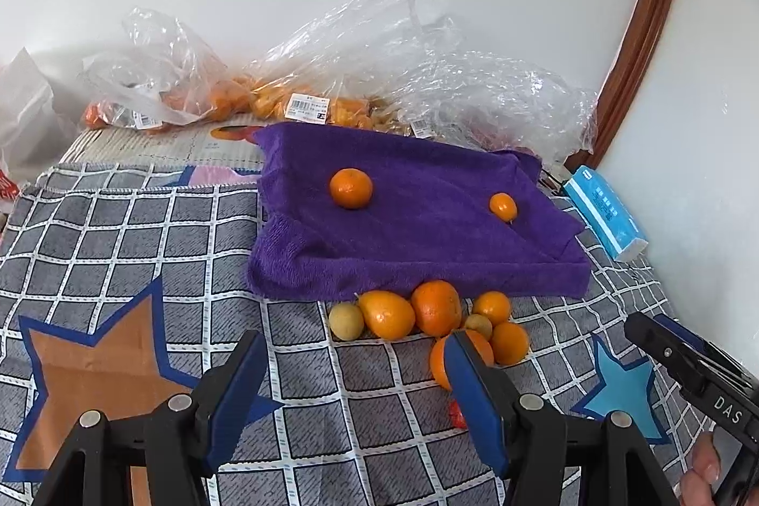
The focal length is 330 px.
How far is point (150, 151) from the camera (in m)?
0.306
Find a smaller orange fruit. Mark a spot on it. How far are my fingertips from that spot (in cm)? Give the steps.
Where the fingertips would meet: at (356, 338), depth ≈ 13.1 cm
Smaller orange fruit: at (351, 187), depth ≈ 29.5 cm
Ahead = object depth - fingertip depth = 29.5 - 13.1 = 16.4 cm
Right of the fingertips ≈ -0.4 cm
Down from the fingertips ≈ -9.3 cm
Straight-line distance = √(ahead² + right² + down²) = √(16.4² + (-0.4)² + (-9.3)²) = 18.9 cm
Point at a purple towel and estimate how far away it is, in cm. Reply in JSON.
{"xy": [426, 226], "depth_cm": 32.2}
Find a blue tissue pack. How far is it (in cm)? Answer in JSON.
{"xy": [624, 240], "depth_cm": 36.2}
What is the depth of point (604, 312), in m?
0.294
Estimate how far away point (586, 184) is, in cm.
42.4
